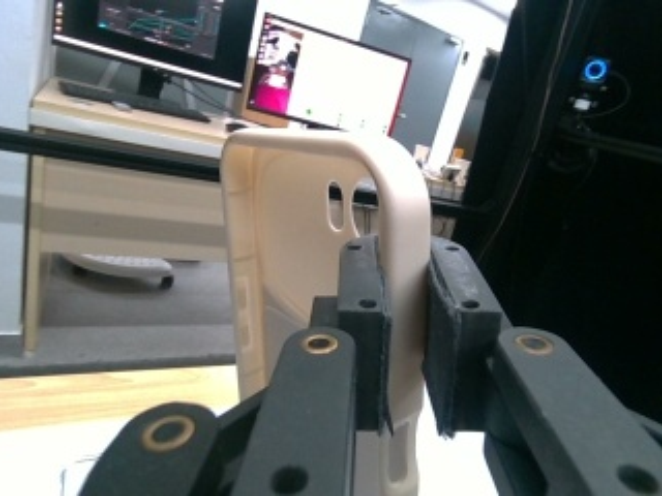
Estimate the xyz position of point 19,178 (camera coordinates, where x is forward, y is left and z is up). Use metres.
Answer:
(1.190, 0.798, 0.178)

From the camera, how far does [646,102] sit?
124.9 centimetres

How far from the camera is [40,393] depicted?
1.443ft

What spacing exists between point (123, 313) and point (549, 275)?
1.563 m

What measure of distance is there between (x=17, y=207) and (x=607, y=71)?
175.3cm

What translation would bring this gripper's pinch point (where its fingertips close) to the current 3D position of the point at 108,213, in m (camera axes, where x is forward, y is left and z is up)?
(1.237, 0.667, 0.108)

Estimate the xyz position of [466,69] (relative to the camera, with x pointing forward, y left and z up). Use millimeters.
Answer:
(3990, -1231, 1622)

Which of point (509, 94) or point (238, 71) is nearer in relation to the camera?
point (509, 94)

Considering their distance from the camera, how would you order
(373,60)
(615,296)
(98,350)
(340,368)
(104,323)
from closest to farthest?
(340,368), (615,296), (98,350), (104,323), (373,60)

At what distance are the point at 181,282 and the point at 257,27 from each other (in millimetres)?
1102

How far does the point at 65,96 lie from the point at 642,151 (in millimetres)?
1639

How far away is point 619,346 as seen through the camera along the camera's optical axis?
1304 mm

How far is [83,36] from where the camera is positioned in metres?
1.467

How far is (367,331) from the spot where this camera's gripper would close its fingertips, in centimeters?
3.5

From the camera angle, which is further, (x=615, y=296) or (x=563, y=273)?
(x=563, y=273)

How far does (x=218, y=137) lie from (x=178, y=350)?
73.8 centimetres

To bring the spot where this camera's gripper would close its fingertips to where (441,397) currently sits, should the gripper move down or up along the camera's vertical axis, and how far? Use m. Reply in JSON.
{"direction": "down", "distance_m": 0.022}

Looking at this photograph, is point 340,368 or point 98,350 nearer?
point 340,368

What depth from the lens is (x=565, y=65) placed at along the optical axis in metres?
1.337

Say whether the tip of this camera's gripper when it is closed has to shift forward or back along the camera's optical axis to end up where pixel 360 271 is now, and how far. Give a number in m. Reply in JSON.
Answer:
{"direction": "back", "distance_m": 0.019}

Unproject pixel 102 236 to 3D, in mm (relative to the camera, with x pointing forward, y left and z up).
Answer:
(1375, 681, 34)

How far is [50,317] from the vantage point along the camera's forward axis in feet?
5.194

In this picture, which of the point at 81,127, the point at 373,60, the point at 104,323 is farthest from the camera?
the point at 373,60

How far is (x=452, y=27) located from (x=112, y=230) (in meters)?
3.483

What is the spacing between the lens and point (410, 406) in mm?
102

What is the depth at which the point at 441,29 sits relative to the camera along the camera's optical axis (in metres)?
3.776

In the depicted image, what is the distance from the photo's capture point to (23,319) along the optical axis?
1366mm
